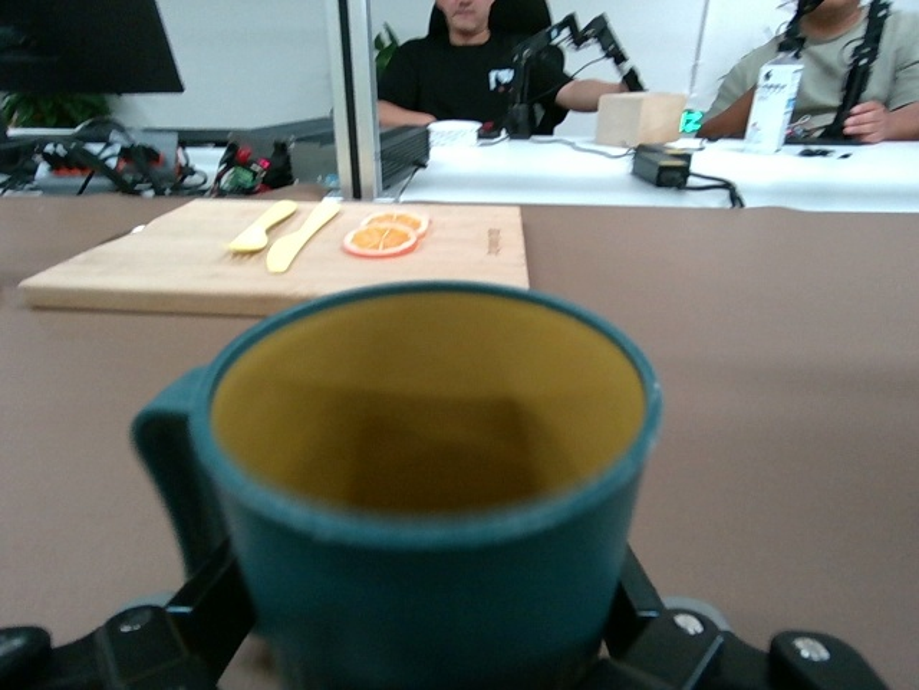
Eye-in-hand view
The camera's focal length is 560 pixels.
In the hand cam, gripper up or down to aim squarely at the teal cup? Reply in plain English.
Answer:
Up, in the camera frame.
